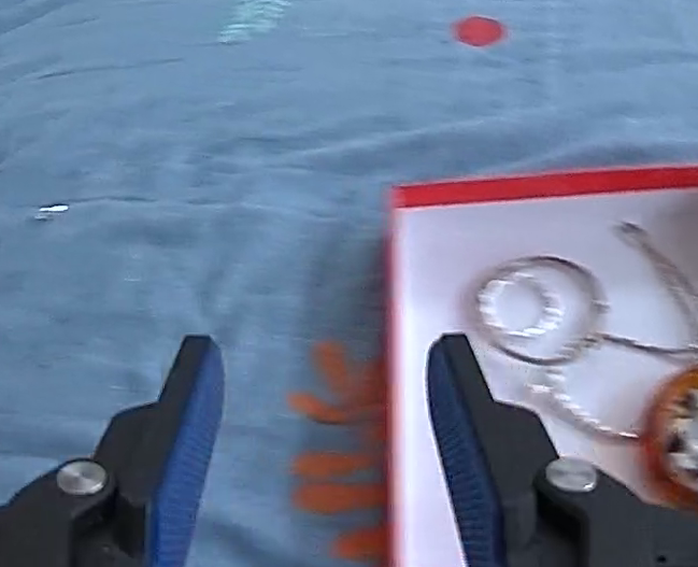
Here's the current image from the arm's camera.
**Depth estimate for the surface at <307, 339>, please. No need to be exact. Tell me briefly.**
Roughly 0.32 meters from the viewpoint.

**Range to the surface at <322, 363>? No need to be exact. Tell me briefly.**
0.31 meters from the camera.

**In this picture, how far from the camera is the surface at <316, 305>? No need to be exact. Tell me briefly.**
Approximately 0.34 meters.

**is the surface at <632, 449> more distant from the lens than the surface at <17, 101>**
No.

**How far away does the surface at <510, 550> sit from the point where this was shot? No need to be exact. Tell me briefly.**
It's roughly 0.07 meters from the lens.

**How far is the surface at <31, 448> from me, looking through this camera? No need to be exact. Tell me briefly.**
Looks like 0.29 meters.

